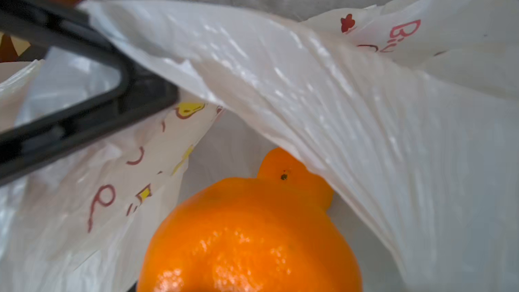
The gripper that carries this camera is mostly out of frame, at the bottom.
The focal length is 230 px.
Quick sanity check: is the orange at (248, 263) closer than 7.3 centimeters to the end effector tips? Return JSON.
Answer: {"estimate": true}
